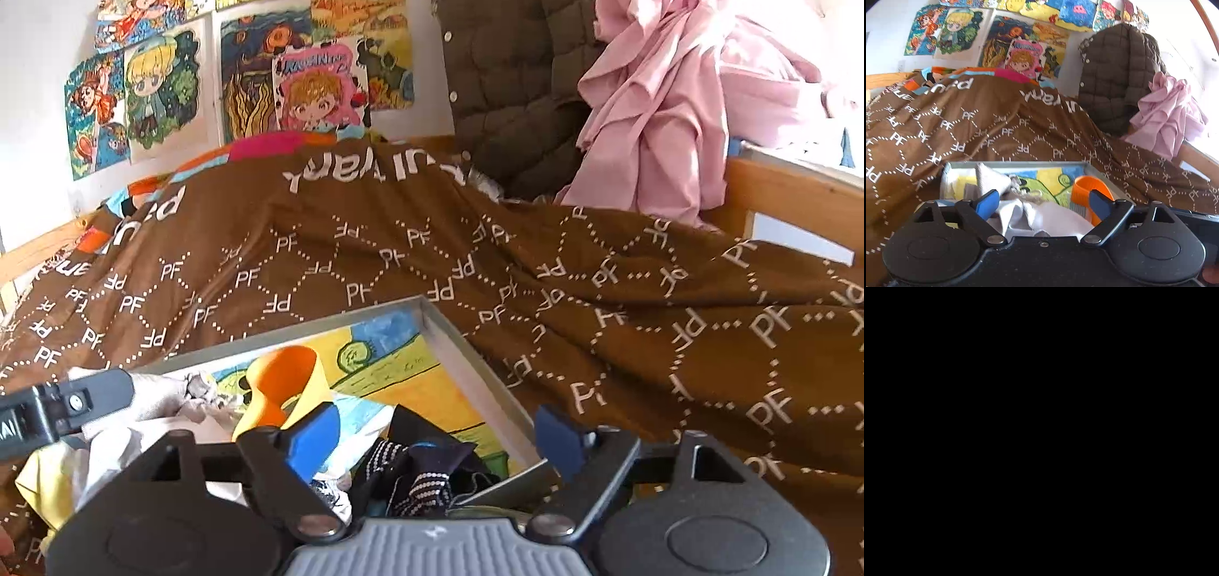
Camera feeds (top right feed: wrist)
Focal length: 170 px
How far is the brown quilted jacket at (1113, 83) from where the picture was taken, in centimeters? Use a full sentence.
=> In camera coordinates, the brown quilted jacket at (1113, 83) has a depth of 71 centimeters.
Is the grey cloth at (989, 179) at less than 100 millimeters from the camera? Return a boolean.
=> false
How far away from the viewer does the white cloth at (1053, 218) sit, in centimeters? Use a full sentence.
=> The z-distance from the camera to the white cloth at (1053, 218) is 19 centimeters.
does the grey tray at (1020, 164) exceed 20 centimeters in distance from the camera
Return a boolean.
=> true
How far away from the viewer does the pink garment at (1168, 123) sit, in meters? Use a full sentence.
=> In this image, the depth of the pink garment at (1168, 123) is roughly 0.45 meters.
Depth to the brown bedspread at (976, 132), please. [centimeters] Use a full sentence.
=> The distance from the camera to the brown bedspread at (976, 132) is 41 centimeters.
